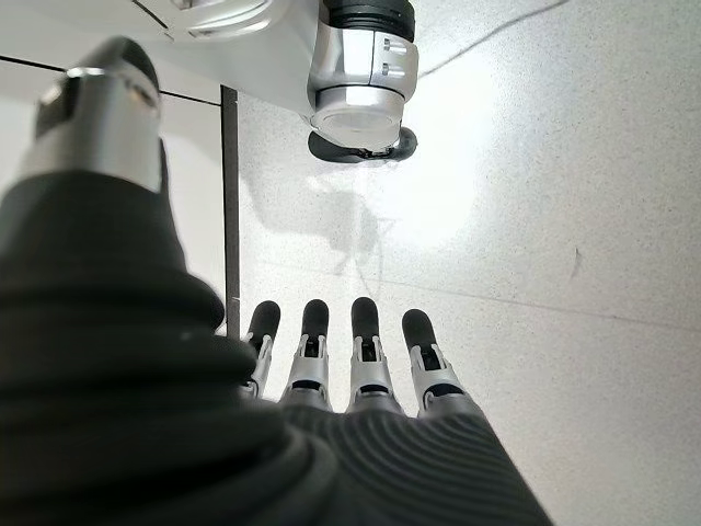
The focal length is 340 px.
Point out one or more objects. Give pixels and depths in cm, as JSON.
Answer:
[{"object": "floor", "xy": [525, 197], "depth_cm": 60.0}]

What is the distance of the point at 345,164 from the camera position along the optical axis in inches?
25.20

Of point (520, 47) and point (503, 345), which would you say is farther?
point (503, 345)

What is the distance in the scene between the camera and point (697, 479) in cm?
69.6

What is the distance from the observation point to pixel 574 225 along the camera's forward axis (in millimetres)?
600

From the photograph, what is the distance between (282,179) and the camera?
26.38 inches

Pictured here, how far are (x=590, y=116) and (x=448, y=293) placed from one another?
36.2 centimetres

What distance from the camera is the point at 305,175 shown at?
2.164 feet

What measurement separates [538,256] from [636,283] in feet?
0.529

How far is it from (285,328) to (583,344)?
577 millimetres

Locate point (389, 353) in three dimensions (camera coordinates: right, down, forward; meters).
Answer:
(0.132, 0.236, 0.741)

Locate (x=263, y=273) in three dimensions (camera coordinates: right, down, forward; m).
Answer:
(-0.138, 0.065, 0.740)

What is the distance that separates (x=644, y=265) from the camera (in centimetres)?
59.9

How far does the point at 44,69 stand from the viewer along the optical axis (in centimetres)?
30.2

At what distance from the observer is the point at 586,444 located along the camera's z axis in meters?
0.708

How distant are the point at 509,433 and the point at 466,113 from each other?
0.647m

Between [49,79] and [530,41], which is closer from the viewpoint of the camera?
[49,79]

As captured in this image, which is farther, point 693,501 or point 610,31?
point 693,501
